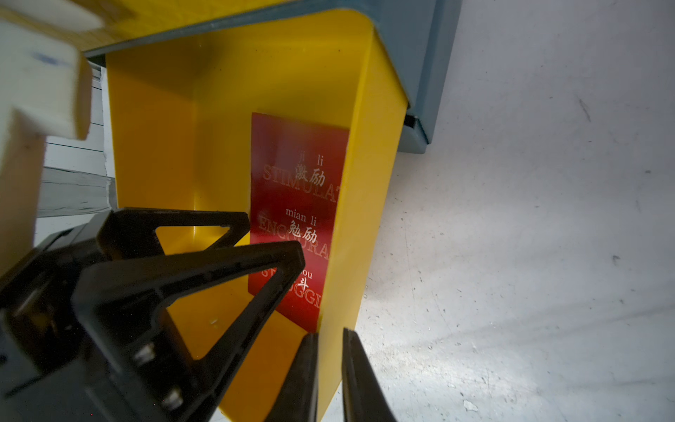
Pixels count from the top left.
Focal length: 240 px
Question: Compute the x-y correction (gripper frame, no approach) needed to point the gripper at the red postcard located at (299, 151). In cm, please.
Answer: You'd move 2.1 cm to the left and 5.1 cm up.

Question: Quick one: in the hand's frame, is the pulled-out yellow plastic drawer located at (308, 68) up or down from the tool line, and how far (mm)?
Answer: It's 97 mm up in the gripper's frame.

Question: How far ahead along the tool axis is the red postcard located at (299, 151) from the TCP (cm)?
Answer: About 9.2 cm.

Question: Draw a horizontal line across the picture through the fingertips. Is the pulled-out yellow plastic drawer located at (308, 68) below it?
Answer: No.

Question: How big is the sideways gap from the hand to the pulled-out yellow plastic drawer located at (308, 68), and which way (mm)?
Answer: 15 mm to the left, more or less.

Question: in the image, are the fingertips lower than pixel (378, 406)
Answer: No.

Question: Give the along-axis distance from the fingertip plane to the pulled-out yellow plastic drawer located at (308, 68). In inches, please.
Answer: Still 4.2 in.

